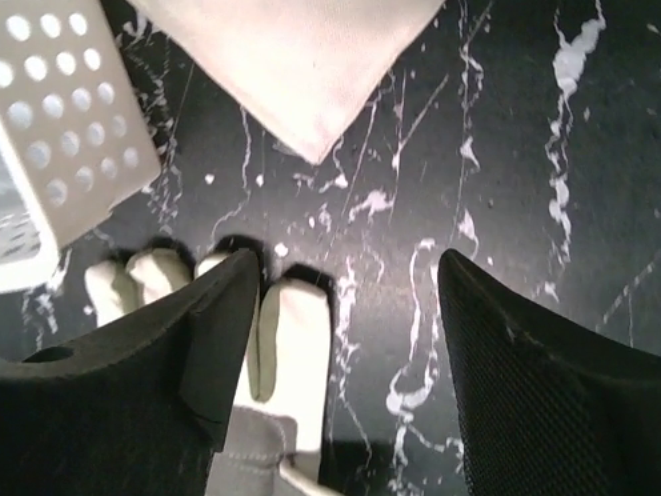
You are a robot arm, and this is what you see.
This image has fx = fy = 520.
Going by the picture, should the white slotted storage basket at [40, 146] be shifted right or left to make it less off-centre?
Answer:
Right
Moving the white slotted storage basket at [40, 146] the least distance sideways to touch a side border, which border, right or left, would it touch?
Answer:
Left
